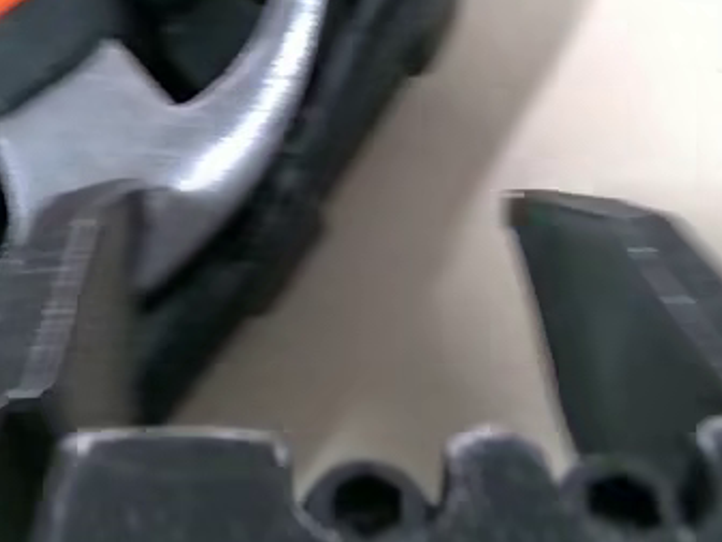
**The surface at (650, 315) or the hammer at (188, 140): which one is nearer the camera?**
the surface at (650, 315)

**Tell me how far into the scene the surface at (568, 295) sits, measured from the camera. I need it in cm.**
Around 10.7cm.

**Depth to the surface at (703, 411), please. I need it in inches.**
Somewhere near 2.9in.

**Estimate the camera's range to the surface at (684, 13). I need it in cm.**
12.8cm, roughly.

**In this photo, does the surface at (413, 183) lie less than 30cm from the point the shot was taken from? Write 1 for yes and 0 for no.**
1

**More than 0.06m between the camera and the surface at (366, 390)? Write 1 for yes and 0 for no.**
1

